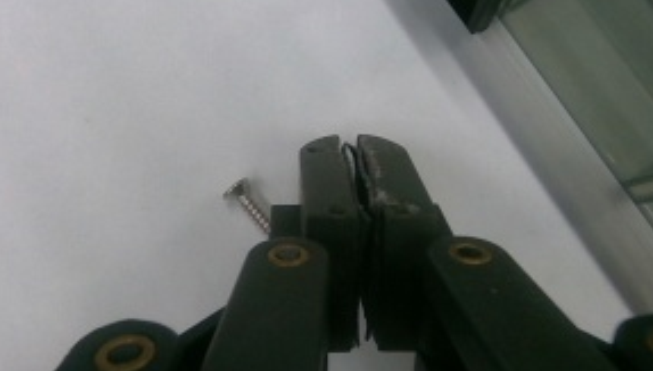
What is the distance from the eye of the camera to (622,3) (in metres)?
0.073

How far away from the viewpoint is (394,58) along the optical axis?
115mm

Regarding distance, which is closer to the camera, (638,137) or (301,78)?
(638,137)

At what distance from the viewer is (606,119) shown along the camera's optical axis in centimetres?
9.7

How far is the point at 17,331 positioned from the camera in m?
0.115

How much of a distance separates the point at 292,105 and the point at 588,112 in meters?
0.063

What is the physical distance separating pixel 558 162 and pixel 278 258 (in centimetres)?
6.9

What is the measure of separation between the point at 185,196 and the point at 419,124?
57 mm

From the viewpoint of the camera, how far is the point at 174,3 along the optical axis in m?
0.121

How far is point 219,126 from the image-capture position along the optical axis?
116mm

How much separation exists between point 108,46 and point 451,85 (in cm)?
8.4

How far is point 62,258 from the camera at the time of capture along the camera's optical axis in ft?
0.380

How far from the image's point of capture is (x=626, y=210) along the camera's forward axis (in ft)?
0.349

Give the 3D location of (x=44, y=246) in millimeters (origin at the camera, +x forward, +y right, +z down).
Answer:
(116, -68, 15)

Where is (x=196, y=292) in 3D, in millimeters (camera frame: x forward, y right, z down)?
(112, -30, 25)

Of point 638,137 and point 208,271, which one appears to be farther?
point 208,271

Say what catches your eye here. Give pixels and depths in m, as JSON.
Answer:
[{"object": "small screw", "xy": [249, 203], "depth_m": 0.112}]
